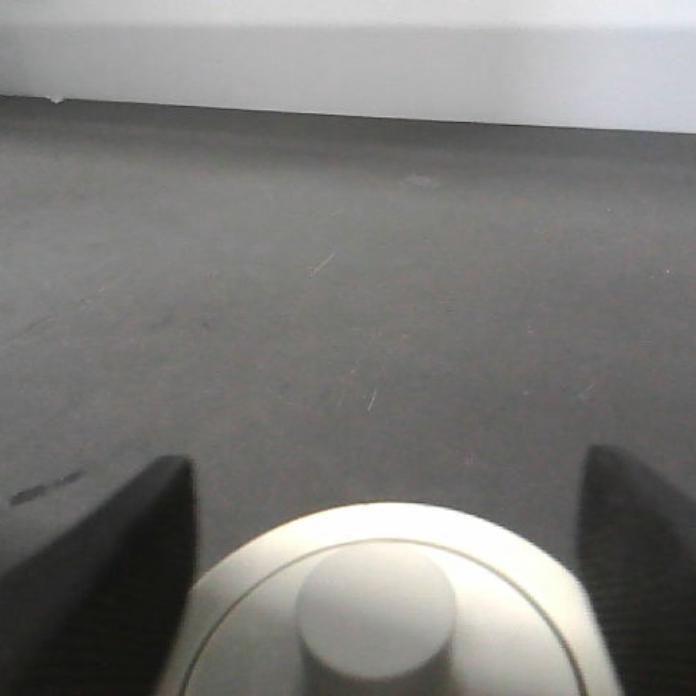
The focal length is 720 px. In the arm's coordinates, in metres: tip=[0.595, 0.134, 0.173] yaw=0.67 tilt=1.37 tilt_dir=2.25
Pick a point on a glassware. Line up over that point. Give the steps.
Glassware: at (379, 611)
Going straight down, the gripper lands at: (387, 518)
Offset right in the picture ≈ -0.001 m
Offset up in the picture ≈ -0.025 m
Picture right, in the arm's axes = (cos(yaw), sin(yaw)) = (cos(0.67), sin(0.67)) = (0.784, 0.621)
Picture up, in the arm's axes = (-sin(yaw), cos(yaw)) = (-0.621, 0.784)
Move = offset right * picture right + offset up * picture up = -0.001 * (0.784, 0.621) + (-0.025) * (-0.621, 0.784) = (0.015, -0.020) m
Target = tip + move = (0.595, 0.134) + (0.015, -0.020) = (0.610, 0.114) m
Distance to move = sqrt(0.015^2 + (-0.020)^2) = 0.025 m
Lined up before the move (within 0.02 m)? 0.025 >= 0.02, so no
